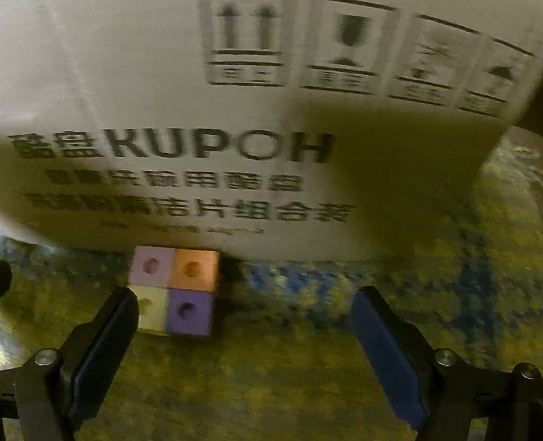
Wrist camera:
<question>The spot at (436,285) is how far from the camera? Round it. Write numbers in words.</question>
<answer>sixteen centimetres</answer>
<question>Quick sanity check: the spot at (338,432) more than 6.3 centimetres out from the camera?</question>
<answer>yes</answer>
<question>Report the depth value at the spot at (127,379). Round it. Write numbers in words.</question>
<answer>twelve centimetres</answer>
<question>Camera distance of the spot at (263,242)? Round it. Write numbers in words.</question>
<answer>fourteen centimetres</answer>
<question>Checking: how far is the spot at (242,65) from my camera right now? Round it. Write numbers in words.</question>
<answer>six centimetres</answer>
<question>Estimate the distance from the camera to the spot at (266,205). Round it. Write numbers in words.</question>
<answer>eleven centimetres</answer>
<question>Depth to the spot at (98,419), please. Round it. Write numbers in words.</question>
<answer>ten centimetres</answer>
